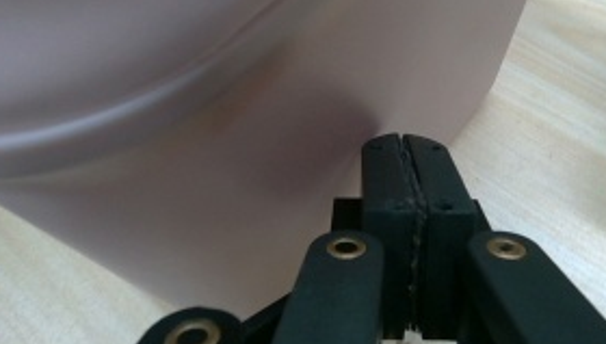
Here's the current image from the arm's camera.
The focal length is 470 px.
Query: Report the depth value at the spot at (x=529, y=128). Use a full sentence.
Result: Along the camera's viewing axis, the spot at (x=529, y=128) is 18 cm out.
Query: Is it the spot at (x=570, y=33) or the spot at (x=37, y=329) that's farther from the camera? Use a full sentence.
Result: Between the spot at (x=570, y=33) and the spot at (x=37, y=329), the greater distance from the camera belongs to the spot at (x=570, y=33).
Query: Let me know the depth of the spot at (x=492, y=117). Use a full sentence.
Result: The z-distance from the camera to the spot at (x=492, y=117) is 19 cm.
Query: What's farther from the viewpoint: the spot at (x=563, y=81) or the spot at (x=533, y=249)? Use a full sentence.
Result: When the spot at (x=563, y=81) and the spot at (x=533, y=249) are compared by camera distance, the farther is the spot at (x=563, y=81).
Query: Depth to the spot at (x=340, y=182), please. Use a full sentence.
Result: The estimated depth of the spot at (x=340, y=182) from the camera is 10 cm.
Query: Please determine how far apart the spot at (x=37, y=329) and the spot at (x=529, y=128) are. Use a full sentence.
Result: As the crow flies, the spot at (x=37, y=329) to the spot at (x=529, y=128) is 19 cm.
Query: How far apart, point to point, are the spot at (x=340, y=182) and the spot at (x=492, y=117)? Use a full sentence.
Result: The vector from the spot at (x=340, y=182) to the spot at (x=492, y=117) has a length of 11 cm.
Query: Based on this photo, what's the distance between the spot at (x=533, y=249) and the spot at (x=570, y=33)? Use a full sentence.
Result: The straight-line distance between the spot at (x=533, y=249) and the spot at (x=570, y=33) is 18 cm.
